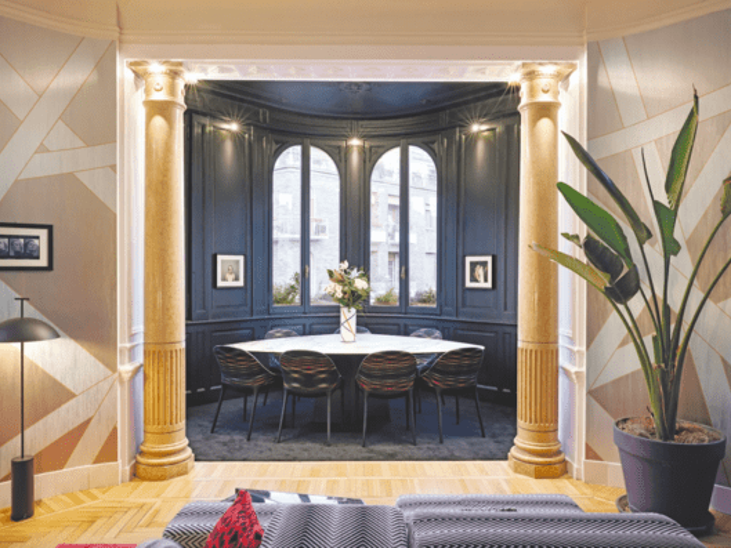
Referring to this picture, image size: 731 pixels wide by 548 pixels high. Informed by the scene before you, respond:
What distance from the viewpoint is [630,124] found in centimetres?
368

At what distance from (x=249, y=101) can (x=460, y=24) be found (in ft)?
11.6

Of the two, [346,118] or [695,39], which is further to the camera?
[346,118]

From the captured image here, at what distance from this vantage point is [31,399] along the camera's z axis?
345 centimetres

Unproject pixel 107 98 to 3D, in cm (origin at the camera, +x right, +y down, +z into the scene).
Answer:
(-194, -132, 371)

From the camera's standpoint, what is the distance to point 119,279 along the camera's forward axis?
3.75 meters

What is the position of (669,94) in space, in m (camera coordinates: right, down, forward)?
(2.19, -1.30, 3.57)

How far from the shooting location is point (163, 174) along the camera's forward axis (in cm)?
391

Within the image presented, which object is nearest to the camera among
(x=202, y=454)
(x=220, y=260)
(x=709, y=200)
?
(x=709, y=200)

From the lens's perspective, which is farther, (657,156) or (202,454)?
(202,454)

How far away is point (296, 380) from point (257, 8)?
3123 millimetres

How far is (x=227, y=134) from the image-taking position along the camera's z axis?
635cm

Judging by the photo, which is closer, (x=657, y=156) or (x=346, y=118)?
(x=657, y=156)

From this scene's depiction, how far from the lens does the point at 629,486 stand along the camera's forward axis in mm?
3172

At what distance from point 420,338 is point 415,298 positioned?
1.47 metres

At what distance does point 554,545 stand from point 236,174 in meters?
5.96

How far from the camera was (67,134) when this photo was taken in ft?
11.8

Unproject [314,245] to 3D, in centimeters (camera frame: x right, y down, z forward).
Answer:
(-76, -43, 733)

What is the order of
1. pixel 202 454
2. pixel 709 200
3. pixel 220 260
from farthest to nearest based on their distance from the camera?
pixel 220 260
pixel 202 454
pixel 709 200

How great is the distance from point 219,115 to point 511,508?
18.8 ft

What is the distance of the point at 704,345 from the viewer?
344cm

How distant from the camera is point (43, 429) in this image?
3506mm

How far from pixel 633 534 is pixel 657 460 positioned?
6.43 feet
